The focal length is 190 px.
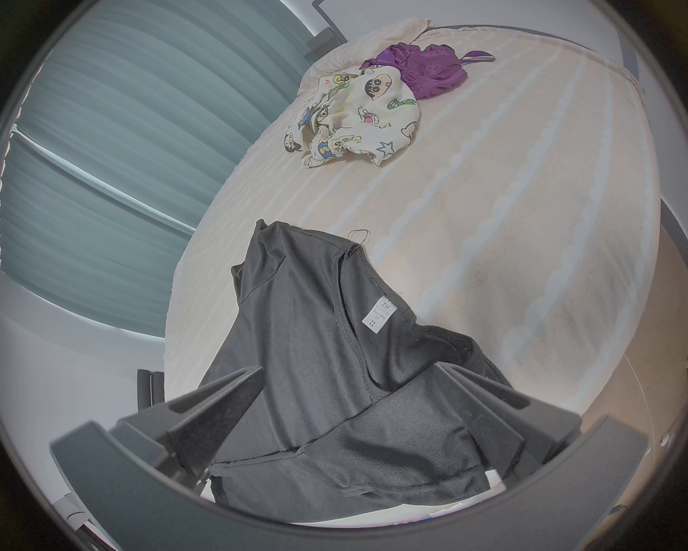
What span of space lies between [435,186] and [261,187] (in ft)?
1.581

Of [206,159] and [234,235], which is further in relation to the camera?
[206,159]

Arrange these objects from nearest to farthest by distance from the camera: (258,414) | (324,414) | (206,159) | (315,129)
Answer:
(324,414)
(258,414)
(315,129)
(206,159)

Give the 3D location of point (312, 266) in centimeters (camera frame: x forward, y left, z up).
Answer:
(23.7, 4.0, 1.2)

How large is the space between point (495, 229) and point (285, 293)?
0.254 metres

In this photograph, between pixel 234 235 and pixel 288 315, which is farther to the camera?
pixel 234 235

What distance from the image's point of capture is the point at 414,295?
16.2 centimetres

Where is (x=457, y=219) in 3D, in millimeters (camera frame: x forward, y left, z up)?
(159, -110, 55)

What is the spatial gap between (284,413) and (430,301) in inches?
8.28

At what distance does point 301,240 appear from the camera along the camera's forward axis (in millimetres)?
259

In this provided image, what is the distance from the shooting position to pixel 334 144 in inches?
9.48

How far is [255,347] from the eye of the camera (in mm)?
243

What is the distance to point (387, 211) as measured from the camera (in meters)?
0.208

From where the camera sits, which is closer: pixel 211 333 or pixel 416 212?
pixel 416 212

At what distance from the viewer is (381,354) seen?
0.508 feet

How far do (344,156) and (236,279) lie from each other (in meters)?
0.305

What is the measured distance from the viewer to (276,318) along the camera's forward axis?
0.249m

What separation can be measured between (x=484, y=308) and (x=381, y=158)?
211mm

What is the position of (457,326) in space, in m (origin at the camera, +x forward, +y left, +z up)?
(0.133, -0.092, -0.041)

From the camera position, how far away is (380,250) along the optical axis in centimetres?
19.8

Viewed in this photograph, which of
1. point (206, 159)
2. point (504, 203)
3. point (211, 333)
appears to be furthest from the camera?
point (206, 159)

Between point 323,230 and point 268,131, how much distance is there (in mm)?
969

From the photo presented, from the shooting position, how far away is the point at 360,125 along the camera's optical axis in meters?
0.245
